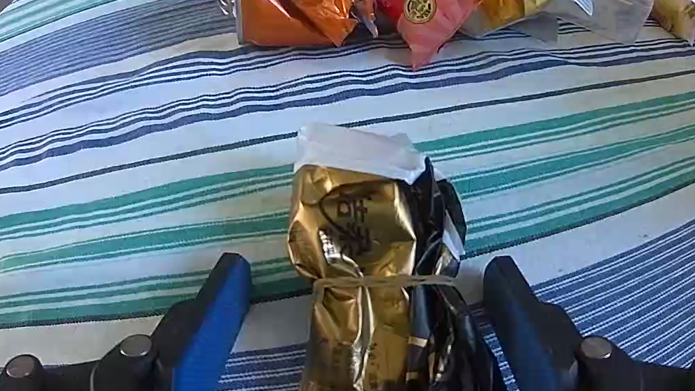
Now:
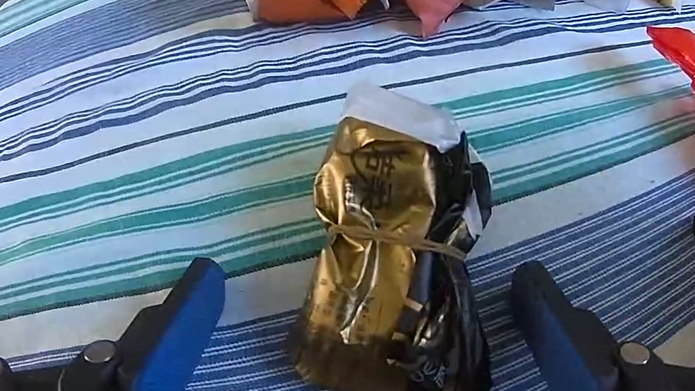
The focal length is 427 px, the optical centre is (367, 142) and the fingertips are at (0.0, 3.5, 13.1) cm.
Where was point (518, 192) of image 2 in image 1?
[498, 243]
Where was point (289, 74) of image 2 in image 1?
[270, 103]
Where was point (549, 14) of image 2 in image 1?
[551, 45]
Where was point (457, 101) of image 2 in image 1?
[441, 140]
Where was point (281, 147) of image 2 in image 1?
[250, 183]
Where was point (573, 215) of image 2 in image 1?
[556, 270]
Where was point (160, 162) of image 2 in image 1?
[135, 188]
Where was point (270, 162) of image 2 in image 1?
[238, 197]
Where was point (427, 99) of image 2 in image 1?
[411, 137]
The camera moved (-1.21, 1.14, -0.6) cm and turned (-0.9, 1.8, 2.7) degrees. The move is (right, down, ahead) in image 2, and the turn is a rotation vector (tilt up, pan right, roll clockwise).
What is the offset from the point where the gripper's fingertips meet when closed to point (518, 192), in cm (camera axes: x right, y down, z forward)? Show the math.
Match in image 1: (498, 243)
Lens distortion: too large to triangulate
Depth ≈ 13.2 cm
Right of the camera ≈ 4.9 cm
Down from the camera ≈ 1.6 cm
From the fingertips = (right, down, depth) - fingertips = (4.9, 1.6, 13.2) - (0.0, 3.5, 13.1) = (4.9, -1.9, 0.1) cm
Between the fingers? maybe
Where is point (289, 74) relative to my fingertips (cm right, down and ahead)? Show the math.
Match in image 1: (270, 103)
Lens distortion: small
Corrected for the turn = (270, 103) rotated by (0.9, -1.8, -2.7) degrees = (254, 101)
Disparity in x = 254 - 289 = -35 px
Pixels from centre = 254 - 367 = -113 px
Depth = (focal length × move right - pixels from centre × move ahead) / disparity = (427 × (-1.21) - (-113) × (-0.6)) / (-35) = (-516.67 - 67.8) / (-35) = -584.47 / (-35) = 16.7 cm
Right of the camera = (x - centre x) × depth / focal length = (289 - 367) × 16.7 / 427 = -3.1 cm
Down from the camera = (y - centre y) × depth / focal length = (74 - 142) × 16.7 / 427 = -2.7 cm
From the fingertips = (right, down, depth) - fingertips = (-3.1, -2.7, 16.7) - (0.0, 3.5, 13.1) = (-3.1, -6.2, 3.6) cm
Between the fingers? no
